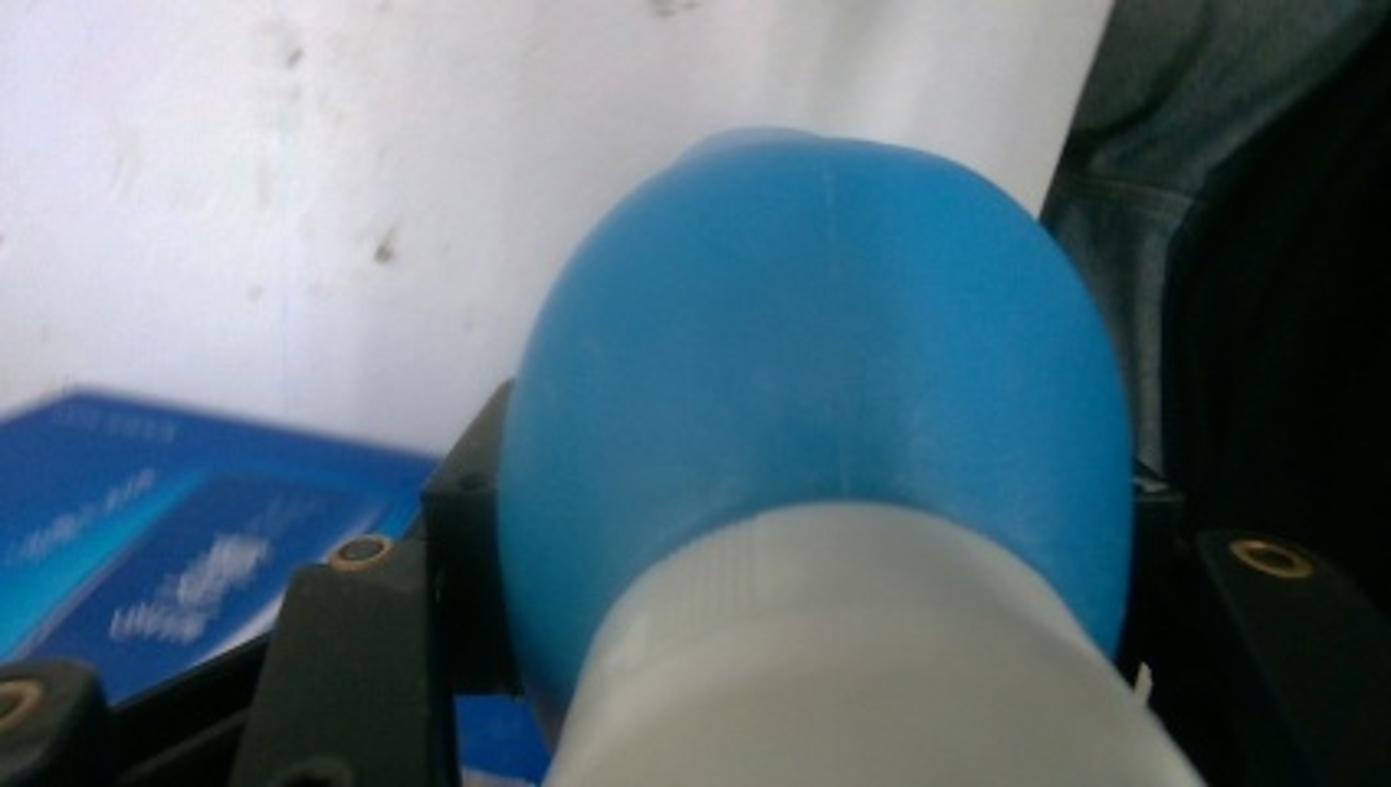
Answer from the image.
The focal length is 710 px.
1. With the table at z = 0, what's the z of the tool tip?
18.7cm
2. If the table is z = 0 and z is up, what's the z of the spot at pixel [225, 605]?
11.8cm
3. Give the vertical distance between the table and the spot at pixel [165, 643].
13.6cm
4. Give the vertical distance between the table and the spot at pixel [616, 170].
0.0cm
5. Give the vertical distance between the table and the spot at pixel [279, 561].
9.4cm
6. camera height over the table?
29.1cm
